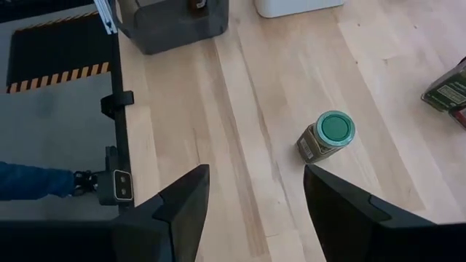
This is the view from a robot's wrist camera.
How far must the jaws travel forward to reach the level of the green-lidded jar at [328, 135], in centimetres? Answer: 15.7 centimetres
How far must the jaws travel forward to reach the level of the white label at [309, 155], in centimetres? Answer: 20.3 centimetres
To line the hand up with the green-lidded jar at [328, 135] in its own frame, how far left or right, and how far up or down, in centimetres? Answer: Right 9.8 centimetres and down 4.4 centimetres
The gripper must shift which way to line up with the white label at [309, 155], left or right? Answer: Right
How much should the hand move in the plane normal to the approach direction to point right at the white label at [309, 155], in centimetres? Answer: Right 9.6 centimetres and down 9.1 centimetres
